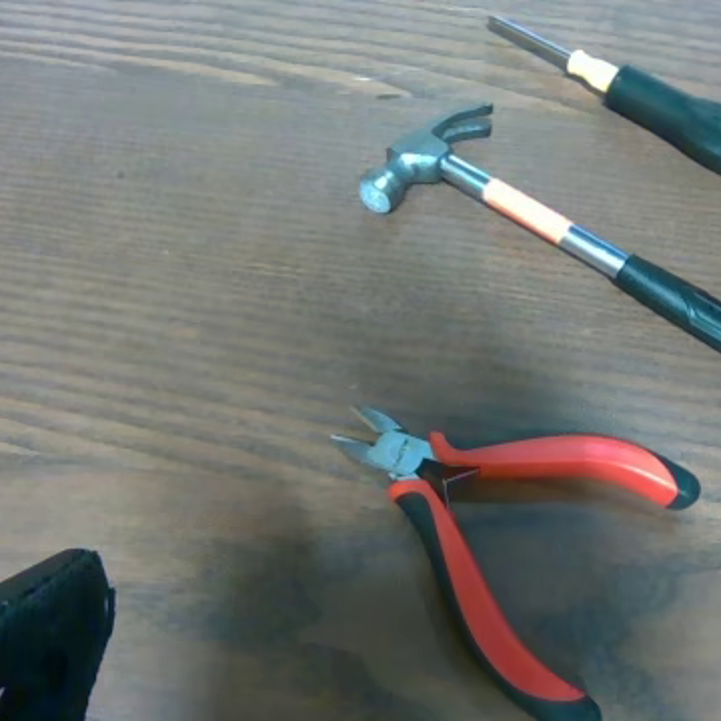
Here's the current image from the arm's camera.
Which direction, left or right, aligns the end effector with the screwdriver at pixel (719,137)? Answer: Right
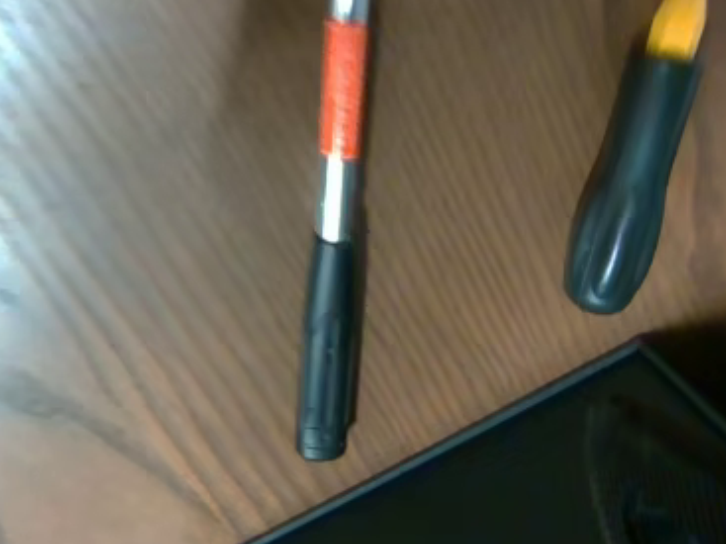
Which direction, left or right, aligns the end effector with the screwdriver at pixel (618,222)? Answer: Right
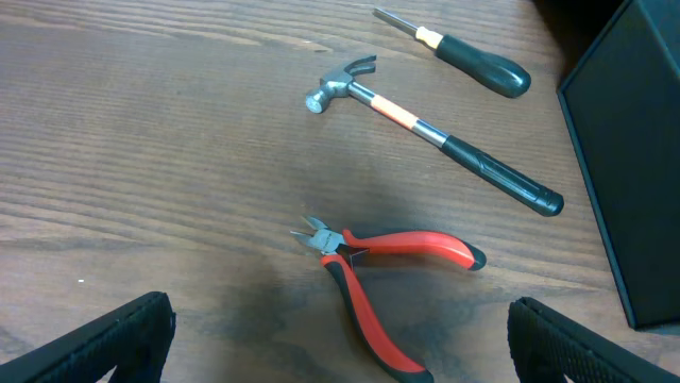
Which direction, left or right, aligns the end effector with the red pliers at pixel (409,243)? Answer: Right
